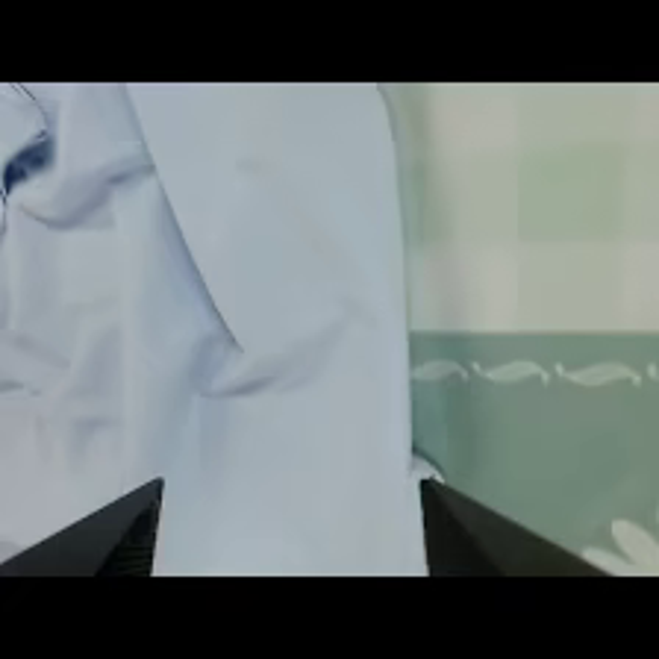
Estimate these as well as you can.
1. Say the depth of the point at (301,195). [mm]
328
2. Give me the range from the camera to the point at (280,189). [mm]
331
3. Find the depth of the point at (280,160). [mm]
327
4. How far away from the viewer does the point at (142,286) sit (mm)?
385
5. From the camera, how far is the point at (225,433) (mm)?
384
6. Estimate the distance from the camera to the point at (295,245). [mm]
337
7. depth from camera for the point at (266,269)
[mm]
347
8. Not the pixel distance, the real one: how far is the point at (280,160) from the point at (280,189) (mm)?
14
